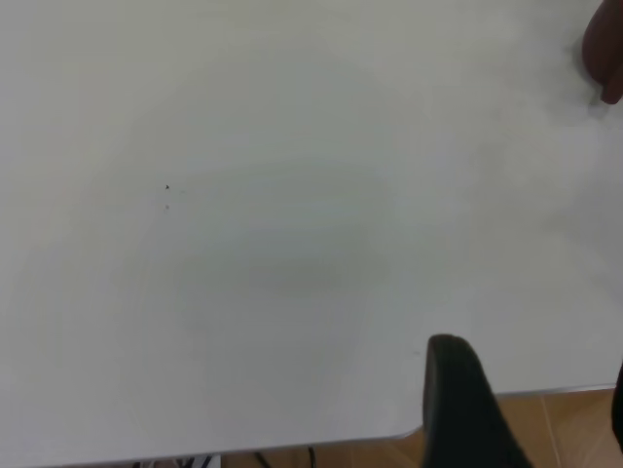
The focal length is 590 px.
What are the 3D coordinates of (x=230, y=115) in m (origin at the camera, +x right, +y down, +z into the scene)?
(-0.084, -0.120, 0.570)

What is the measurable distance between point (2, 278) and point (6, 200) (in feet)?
0.246

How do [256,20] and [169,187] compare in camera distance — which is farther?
[256,20]

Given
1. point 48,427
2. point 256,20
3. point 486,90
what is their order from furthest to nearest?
1. point 256,20
2. point 486,90
3. point 48,427

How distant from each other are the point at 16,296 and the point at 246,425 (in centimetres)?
22.1

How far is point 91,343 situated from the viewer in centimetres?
47.9

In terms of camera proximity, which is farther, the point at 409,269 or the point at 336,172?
the point at 336,172

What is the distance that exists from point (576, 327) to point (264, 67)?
0.372m

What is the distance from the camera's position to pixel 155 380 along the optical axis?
0.466 metres

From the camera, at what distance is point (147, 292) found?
0.496 metres

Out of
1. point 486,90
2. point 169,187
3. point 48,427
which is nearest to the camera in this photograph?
point 48,427

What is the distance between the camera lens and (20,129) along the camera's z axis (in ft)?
1.859

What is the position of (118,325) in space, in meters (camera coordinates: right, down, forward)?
(-0.161, 0.068, 0.485)

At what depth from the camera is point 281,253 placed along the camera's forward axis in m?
0.509

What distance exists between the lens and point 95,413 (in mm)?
456

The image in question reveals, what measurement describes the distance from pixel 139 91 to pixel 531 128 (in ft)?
1.230

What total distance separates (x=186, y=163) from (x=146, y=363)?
185 millimetres

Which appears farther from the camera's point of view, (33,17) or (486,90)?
(33,17)

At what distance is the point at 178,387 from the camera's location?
46.3 cm

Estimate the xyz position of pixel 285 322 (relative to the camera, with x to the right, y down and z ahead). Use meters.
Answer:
(-0.026, 0.066, 0.483)

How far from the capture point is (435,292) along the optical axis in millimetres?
491

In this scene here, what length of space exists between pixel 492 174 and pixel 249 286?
0.238 m

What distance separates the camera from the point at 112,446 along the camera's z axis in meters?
0.447
